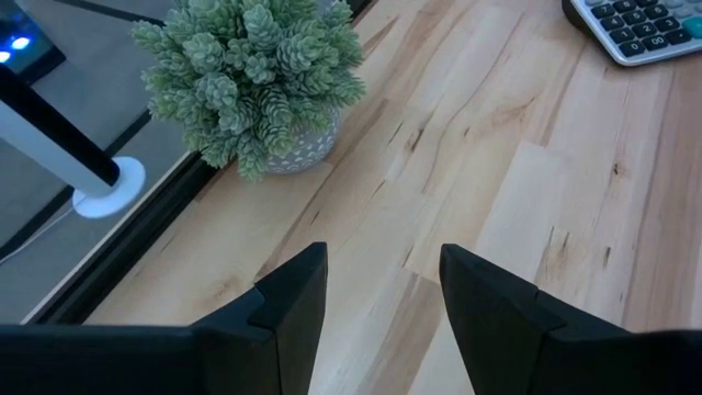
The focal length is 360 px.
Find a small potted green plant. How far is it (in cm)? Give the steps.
Location: (249, 80)
Edges: (148, 89), (363, 89)
Span in the image = 363 - 148 = 215 px
True span ~ 14.8 cm
Depth = focal length * true span / span in the image = 360 * 14.8 / 215 = 24.8 cm
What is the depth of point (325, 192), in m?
0.30
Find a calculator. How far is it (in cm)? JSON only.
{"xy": [647, 31], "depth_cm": 33.4}
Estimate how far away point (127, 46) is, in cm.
221.7
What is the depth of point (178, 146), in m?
1.66
